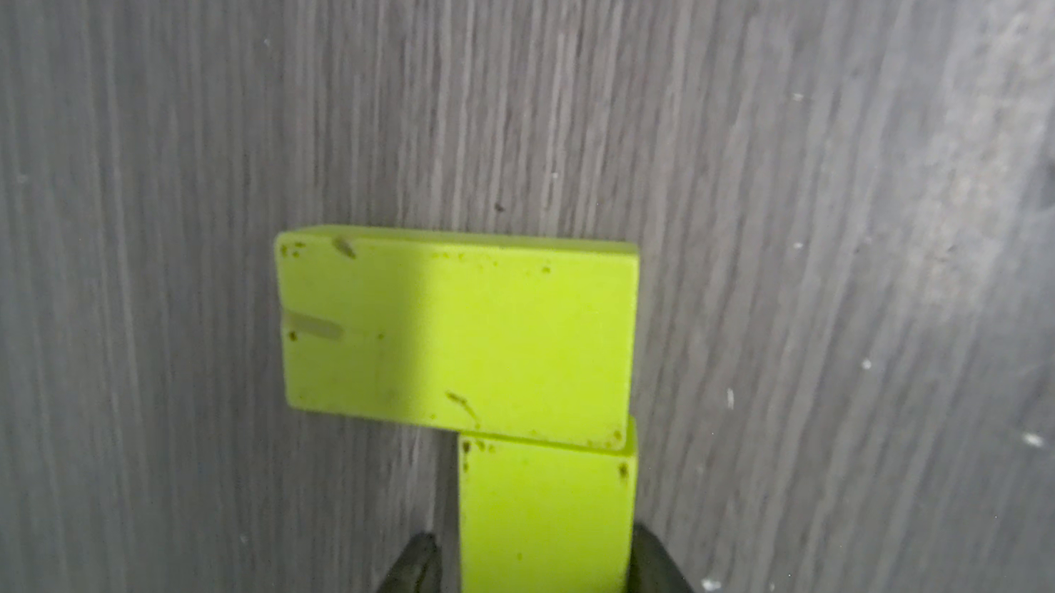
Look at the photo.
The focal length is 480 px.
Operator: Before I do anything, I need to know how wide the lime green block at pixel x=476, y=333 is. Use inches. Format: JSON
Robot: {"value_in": 1.2}
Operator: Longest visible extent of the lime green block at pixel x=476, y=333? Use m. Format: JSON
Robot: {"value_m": 0.058}
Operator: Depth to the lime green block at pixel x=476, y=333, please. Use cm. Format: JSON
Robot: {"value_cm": 7.5}
